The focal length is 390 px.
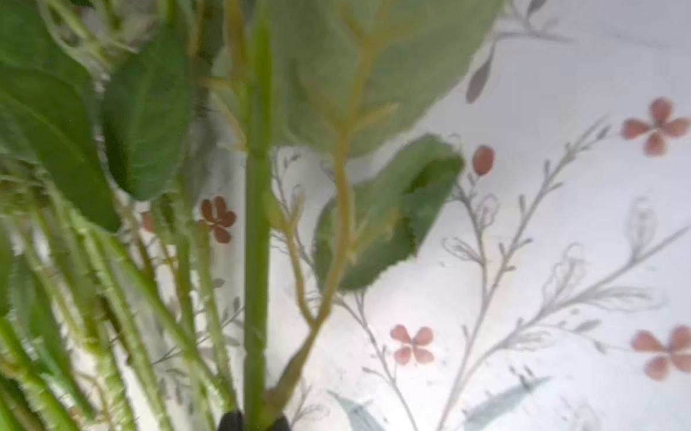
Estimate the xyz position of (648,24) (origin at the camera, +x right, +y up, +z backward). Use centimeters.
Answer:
(7.3, 4.4, -11.7)

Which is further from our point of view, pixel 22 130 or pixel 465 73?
pixel 465 73

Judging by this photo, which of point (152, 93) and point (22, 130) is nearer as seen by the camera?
point (22, 130)

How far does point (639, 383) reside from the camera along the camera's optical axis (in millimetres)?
127

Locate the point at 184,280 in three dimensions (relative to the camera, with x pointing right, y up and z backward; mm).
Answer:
(-61, -23, -138)

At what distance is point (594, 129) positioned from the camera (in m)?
0.121

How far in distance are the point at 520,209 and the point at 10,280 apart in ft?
0.582

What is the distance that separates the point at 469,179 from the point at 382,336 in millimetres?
54

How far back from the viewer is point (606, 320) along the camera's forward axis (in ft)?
0.414

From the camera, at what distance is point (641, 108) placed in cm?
11.9

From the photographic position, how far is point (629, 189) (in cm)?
12.2

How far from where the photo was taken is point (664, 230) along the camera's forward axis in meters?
0.122

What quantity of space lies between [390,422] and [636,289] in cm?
7.8

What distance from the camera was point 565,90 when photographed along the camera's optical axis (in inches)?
4.78

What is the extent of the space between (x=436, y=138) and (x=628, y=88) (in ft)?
0.150

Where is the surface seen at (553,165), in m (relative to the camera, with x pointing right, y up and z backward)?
(0.055, 0.013, -0.124)

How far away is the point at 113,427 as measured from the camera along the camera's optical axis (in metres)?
0.146

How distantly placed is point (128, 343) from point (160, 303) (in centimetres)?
2.1

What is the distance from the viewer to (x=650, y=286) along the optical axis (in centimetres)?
12.4

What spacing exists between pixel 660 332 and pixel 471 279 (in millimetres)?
45

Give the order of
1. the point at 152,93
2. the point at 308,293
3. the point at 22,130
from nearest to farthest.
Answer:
the point at 22,130, the point at 152,93, the point at 308,293

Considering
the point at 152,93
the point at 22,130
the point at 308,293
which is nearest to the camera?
the point at 22,130
